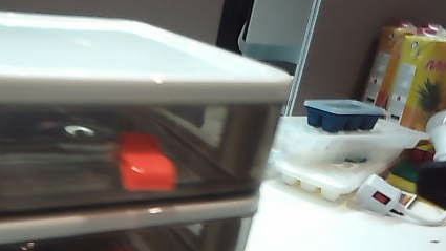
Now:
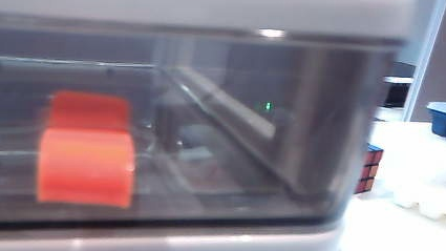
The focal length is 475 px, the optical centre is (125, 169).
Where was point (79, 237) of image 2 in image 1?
[130, 210]
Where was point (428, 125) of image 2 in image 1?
[305, 118]
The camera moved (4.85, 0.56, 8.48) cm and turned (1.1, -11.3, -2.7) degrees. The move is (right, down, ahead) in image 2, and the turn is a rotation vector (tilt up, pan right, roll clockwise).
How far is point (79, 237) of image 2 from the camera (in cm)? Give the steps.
Match in image 1: (130, 210)
Lens distortion: small
With the camera's turn undone = (130, 210) rotated by (-1.1, 11.3, 2.7) degrees = (223, 223)
Parallax in x = 223 - 79 = 144 px
Pixels from centre = 223 - 125 = 98 px
Depth = (focal length * move right - pixels from centre * move ahead) / parallax = (475 * 4.85 - 98 * 8.48) / 144 = (2303.75 - 831.04) / 144 = 1472.71 / 144 = 10.2 cm
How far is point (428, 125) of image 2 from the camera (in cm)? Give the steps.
Match in image 1: (305, 118)
Lens distortion: small
With the camera's turn undone = (305, 118) rotated by (-1.1, 11.3, 2.7) degrees = (424, 134)
Parallax in y = 134 - 125 = 9 px, too small to triangulate
Depth ≈ 63.6 cm
